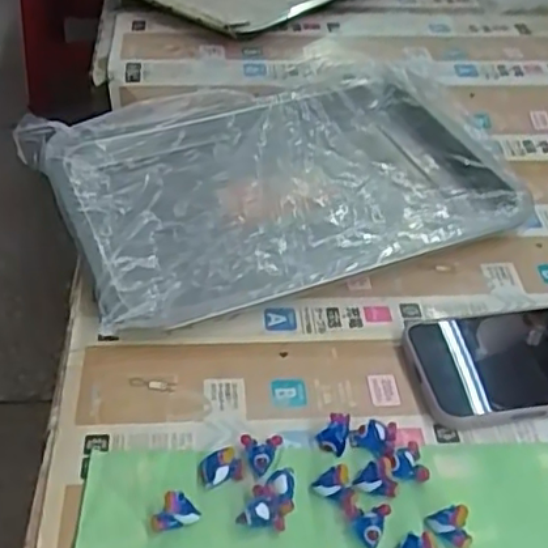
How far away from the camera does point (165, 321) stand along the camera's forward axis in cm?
43.6

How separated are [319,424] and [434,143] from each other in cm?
27.4

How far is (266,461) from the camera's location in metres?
0.382

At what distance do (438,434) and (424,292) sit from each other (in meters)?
0.118

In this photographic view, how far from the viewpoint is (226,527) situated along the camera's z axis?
0.362 m

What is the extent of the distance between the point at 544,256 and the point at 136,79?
1.207ft

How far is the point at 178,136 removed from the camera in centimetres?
59.3

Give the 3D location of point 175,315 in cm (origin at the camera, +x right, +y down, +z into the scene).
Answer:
(-5.7, 2.4, 43.8)

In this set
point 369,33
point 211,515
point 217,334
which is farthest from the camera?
point 369,33

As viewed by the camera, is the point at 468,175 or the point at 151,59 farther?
the point at 151,59

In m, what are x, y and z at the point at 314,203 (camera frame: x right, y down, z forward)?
(0.029, -0.050, 0.538)

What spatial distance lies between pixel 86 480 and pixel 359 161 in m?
0.330

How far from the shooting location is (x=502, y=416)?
416 millimetres

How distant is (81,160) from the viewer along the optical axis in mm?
563

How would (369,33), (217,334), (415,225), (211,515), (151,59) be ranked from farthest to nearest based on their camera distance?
(369,33) → (151,59) → (415,225) → (217,334) → (211,515)

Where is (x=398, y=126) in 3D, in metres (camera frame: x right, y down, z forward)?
(0.099, -0.118, 0.605)

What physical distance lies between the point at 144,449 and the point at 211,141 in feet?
0.924

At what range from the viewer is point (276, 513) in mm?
359

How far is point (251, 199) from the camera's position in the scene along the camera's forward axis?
52.4 cm

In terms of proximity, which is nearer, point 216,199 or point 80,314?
point 80,314

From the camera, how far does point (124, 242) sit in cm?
49.5

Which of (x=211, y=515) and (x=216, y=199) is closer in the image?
(x=211, y=515)

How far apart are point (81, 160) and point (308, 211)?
0.577 feet
